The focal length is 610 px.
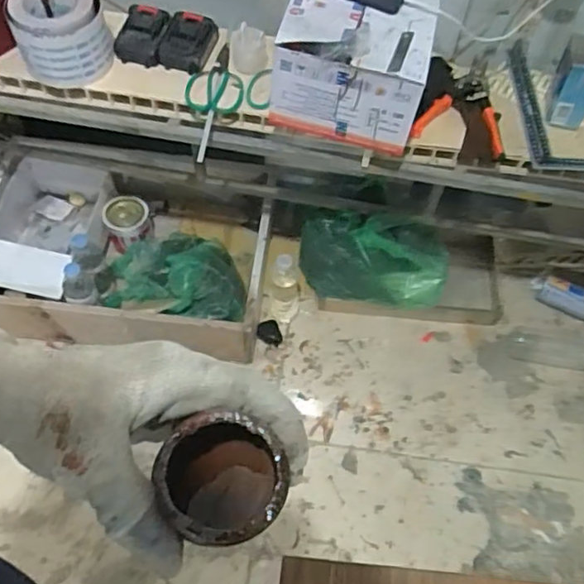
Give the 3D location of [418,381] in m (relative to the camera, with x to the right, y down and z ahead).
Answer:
(0.272, 0.193, 1.298)

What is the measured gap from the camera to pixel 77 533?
1136mm

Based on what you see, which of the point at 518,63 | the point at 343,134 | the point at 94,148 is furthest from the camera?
the point at 94,148

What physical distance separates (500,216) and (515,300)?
19.9cm

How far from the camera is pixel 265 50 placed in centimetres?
103.5

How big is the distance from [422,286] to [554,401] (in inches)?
14.59

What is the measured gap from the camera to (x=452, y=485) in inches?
46.64

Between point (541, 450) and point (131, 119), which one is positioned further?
point (541, 450)

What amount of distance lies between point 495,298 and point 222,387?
121.0cm

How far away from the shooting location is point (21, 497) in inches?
45.79

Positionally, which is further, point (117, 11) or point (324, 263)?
point (324, 263)

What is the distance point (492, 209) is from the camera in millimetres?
1401

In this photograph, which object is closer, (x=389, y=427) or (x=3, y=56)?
(x=3, y=56)

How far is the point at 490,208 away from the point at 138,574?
1.064 m

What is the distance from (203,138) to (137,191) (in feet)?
1.644

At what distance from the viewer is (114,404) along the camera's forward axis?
0.259 meters

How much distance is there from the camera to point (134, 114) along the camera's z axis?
1049 mm

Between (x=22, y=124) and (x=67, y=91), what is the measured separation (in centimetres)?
45.9

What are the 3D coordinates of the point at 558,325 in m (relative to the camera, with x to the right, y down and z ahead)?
(0.596, 0.075, 1.341)

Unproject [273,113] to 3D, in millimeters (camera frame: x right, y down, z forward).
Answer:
(-28, -275, 960)

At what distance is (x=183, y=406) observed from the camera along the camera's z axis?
274mm

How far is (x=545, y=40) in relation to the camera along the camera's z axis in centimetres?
111.7

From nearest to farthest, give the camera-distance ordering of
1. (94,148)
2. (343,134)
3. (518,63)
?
1. (343,134)
2. (518,63)
3. (94,148)
